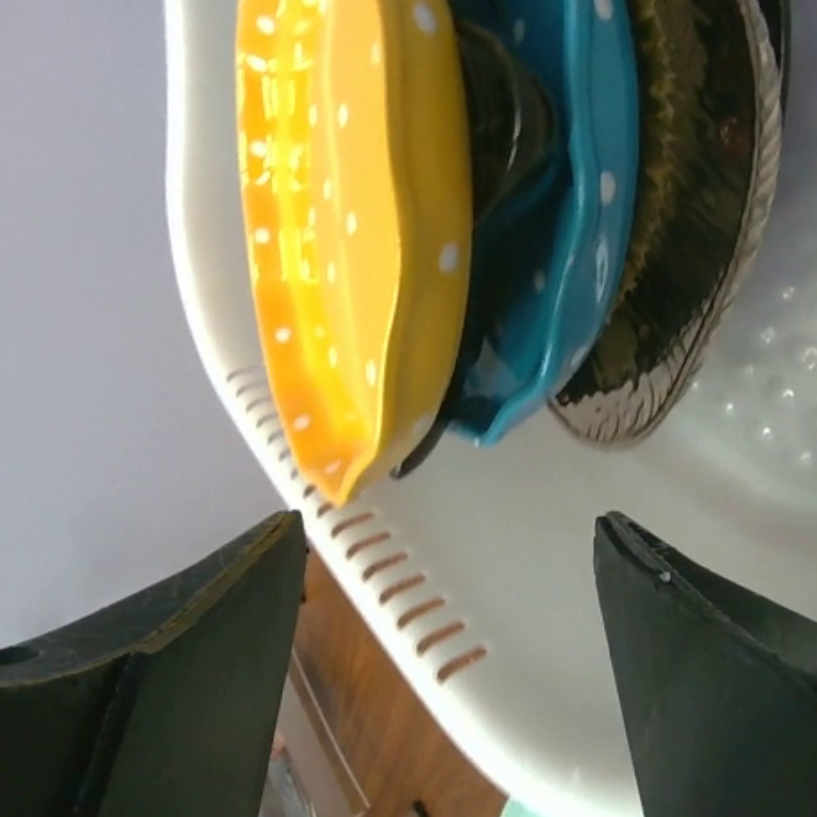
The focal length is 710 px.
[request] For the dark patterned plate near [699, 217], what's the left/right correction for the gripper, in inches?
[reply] 2.8 inches to the right
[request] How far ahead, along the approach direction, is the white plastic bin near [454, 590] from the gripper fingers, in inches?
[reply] 1.2 inches
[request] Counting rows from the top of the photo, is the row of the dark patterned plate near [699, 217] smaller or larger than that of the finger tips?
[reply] Smaller
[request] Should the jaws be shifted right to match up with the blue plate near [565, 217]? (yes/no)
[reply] Yes
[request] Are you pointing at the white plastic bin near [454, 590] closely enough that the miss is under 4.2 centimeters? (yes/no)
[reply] No
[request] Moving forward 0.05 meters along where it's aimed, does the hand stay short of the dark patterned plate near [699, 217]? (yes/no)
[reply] Yes
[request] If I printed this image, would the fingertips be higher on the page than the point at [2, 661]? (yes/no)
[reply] Yes
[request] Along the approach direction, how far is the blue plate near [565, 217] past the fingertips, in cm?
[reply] 7.3 centimeters
